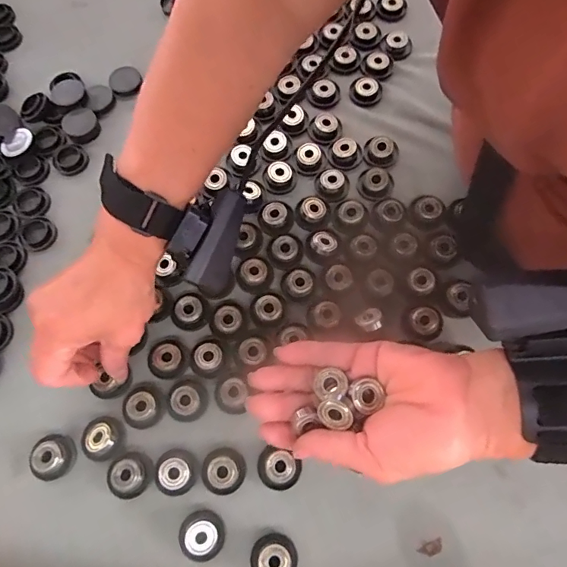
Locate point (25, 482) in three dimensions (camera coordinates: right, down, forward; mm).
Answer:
(-192, 148, 330)

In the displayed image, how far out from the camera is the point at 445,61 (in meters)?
0.25

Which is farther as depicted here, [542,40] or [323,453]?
[323,453]

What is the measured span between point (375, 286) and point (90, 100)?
335 millimetres

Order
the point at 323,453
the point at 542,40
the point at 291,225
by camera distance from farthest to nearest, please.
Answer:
1. the point at 291,225
2. the point at 323,453
3. the point at 542,40

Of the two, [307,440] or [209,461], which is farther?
[209,461]

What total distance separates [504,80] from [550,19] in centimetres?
3.6

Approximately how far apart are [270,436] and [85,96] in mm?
381

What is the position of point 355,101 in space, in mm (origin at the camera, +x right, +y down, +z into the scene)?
(71, -179, 437)

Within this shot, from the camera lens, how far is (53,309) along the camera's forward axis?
0.926 ft

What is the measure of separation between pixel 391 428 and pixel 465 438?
0.04 m

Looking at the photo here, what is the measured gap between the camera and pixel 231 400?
33.7 cm

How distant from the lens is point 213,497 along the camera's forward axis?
326 mm

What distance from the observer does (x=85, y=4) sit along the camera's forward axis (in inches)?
19.92

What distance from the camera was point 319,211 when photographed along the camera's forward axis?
388mm

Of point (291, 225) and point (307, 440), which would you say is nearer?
point (307, 440)

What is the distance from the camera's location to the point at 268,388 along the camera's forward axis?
0.908ft

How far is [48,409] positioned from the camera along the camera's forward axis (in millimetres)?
350

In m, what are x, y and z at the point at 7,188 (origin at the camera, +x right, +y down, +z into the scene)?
(-0.256, -0.088, 0.412)

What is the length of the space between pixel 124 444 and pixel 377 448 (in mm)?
202

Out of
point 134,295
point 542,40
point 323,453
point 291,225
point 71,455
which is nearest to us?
point 542,40

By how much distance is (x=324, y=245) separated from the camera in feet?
1.24

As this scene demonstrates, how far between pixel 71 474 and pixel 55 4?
500 millimetres
